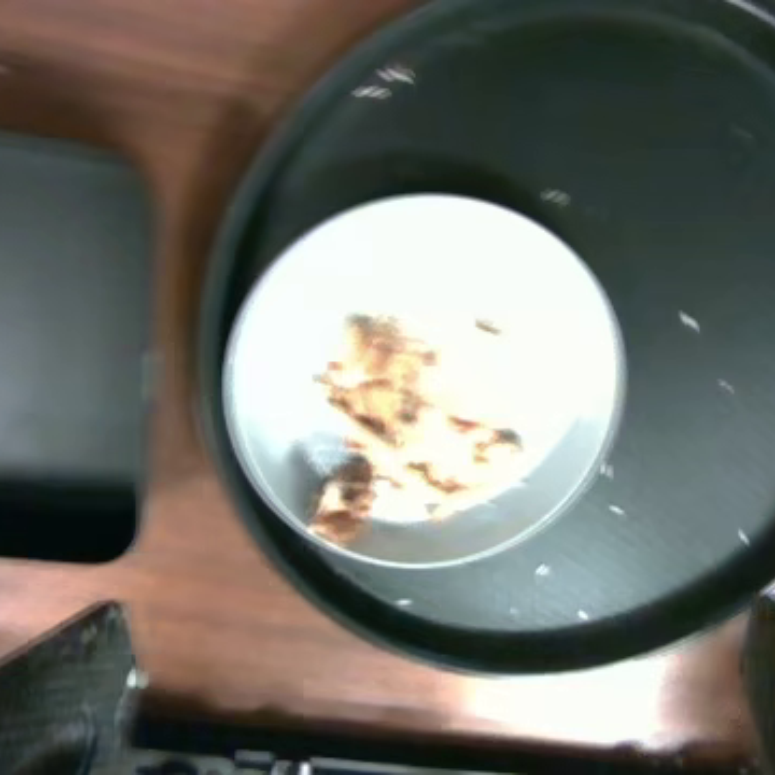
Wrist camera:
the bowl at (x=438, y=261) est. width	7.6 inches
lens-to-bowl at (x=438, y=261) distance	12.9 inches
